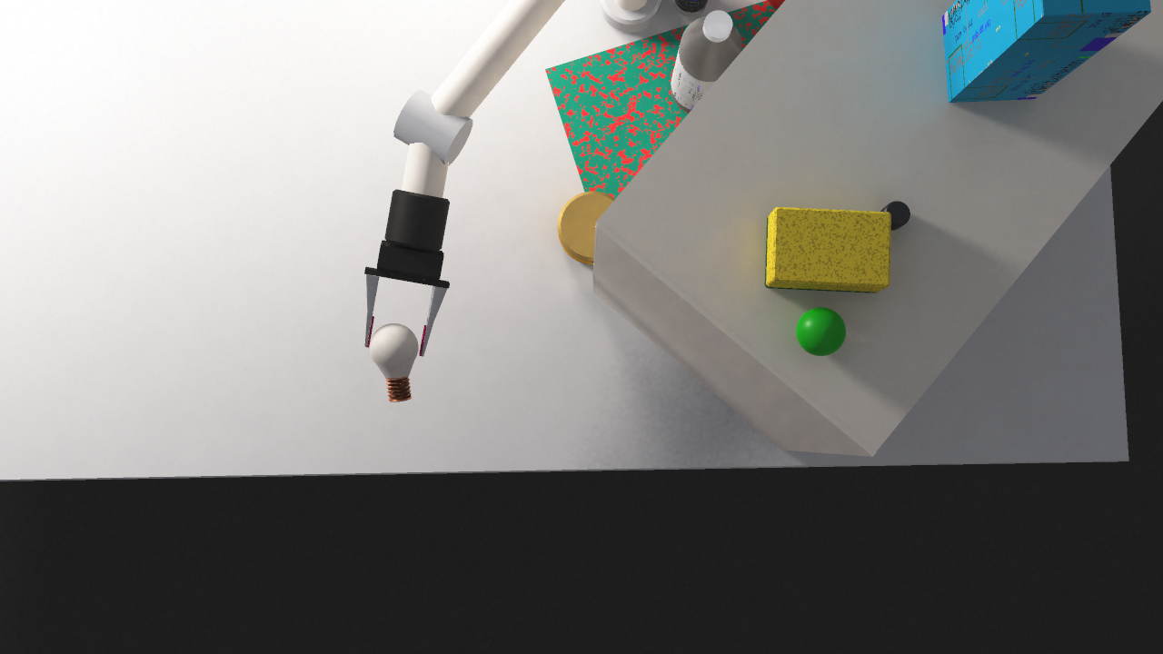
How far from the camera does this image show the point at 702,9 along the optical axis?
1410 mm

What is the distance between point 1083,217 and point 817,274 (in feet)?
2.131

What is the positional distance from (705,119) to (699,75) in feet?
1.040

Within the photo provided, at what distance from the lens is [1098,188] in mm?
1396

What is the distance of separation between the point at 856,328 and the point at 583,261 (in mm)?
481

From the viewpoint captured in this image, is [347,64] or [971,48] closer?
[971,48]

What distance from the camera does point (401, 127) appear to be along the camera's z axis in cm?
117.9

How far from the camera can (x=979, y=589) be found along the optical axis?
85.37 inches

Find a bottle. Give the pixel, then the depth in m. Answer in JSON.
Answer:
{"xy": [703, 57], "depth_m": 1.233}

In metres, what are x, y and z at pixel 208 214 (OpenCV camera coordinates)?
(-0.457, -0.138, 1.396)

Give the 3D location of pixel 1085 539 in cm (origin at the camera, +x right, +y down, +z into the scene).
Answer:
(96.3, 40.6, 217.7)

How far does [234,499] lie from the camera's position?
2.189 metres

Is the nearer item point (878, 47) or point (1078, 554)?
point (878, 47)

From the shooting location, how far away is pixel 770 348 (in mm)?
945

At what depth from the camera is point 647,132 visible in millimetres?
1403

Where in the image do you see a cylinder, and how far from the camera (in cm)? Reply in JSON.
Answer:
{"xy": [898, 213], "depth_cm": 93.4}

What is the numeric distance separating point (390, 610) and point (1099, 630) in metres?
1.348

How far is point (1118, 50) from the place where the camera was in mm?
968

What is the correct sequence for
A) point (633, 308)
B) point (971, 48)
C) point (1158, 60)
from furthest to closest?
point (633, 308)
point (1158, 60)
point (971, 48)
